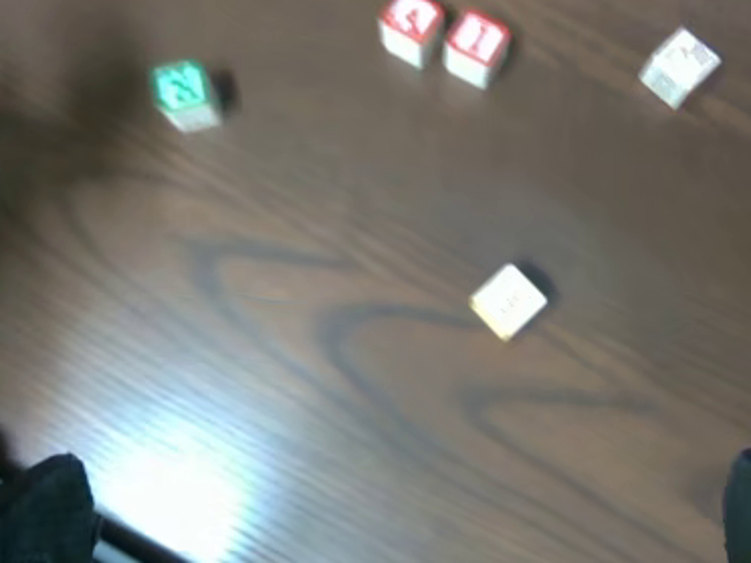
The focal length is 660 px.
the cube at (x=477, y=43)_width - 4 cm
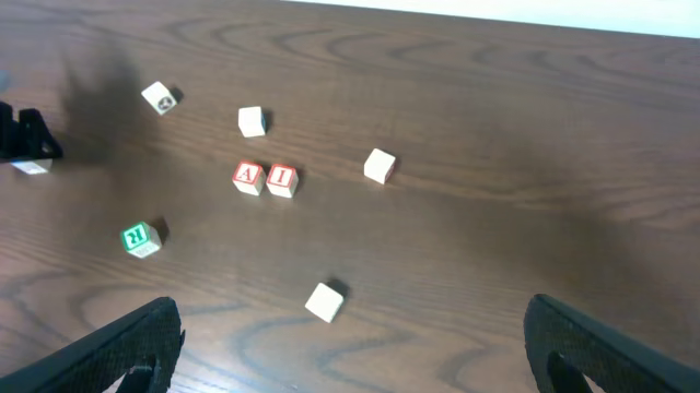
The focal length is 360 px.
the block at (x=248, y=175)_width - 4 cm
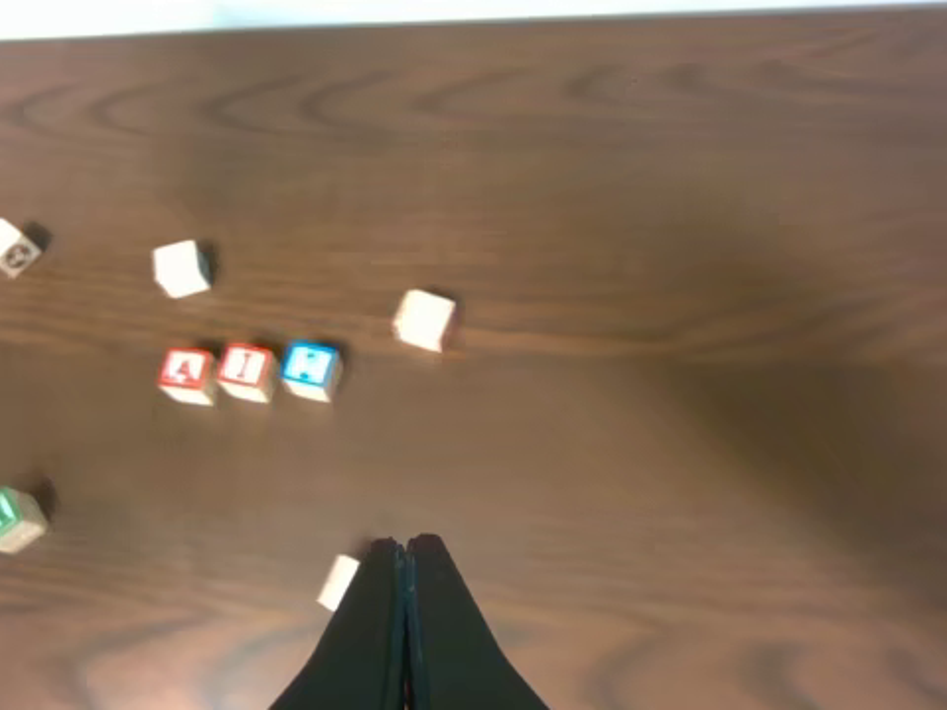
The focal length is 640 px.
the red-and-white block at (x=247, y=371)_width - 4 cm
